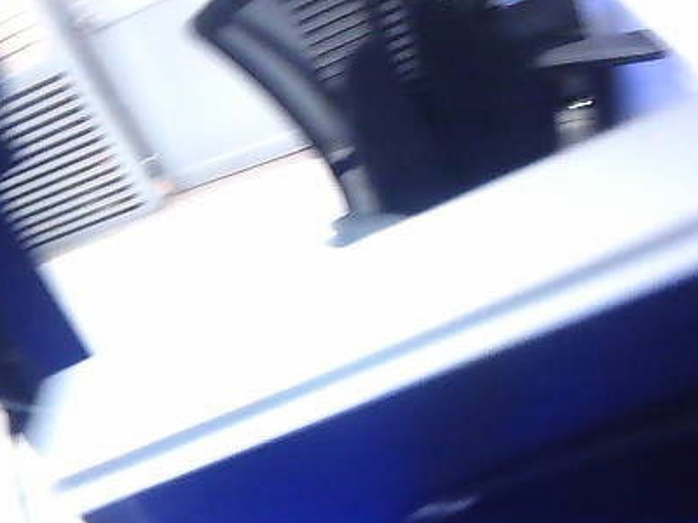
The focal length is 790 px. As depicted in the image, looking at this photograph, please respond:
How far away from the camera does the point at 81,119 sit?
9.969ft

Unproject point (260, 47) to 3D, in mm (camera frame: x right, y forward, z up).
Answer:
(-140, 1272, 338)

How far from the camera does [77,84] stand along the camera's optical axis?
2989mm

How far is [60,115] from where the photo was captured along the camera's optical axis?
118.14 inches

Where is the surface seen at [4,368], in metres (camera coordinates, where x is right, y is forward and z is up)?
(-0.132, 0.296, -0.041)

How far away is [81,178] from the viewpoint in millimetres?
3105

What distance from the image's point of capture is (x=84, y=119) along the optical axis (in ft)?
9.991

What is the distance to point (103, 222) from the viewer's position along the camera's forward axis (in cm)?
319.0

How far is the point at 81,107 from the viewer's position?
119.03 inches

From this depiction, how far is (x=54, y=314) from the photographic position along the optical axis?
30.5cm

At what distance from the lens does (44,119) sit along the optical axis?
2982 mm
